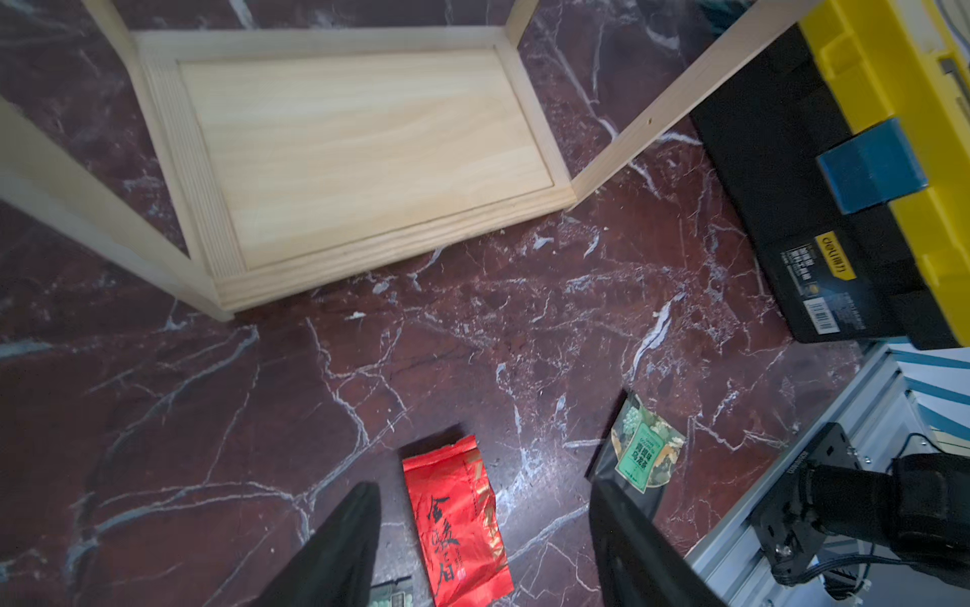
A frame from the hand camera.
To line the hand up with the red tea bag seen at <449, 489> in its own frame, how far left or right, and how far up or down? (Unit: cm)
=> 2.4 cm left; 12.8 cm down.
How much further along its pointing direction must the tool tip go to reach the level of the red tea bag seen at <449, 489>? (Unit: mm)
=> 94 mm.
